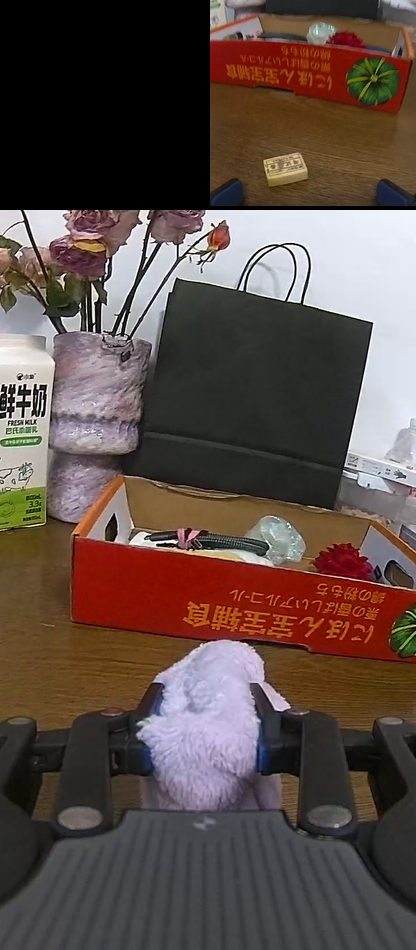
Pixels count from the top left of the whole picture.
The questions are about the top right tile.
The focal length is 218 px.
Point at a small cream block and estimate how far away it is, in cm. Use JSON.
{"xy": [285, 169], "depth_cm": 16.1}
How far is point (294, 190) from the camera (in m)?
0.16
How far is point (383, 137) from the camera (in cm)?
20.9
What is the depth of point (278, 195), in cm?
15.6
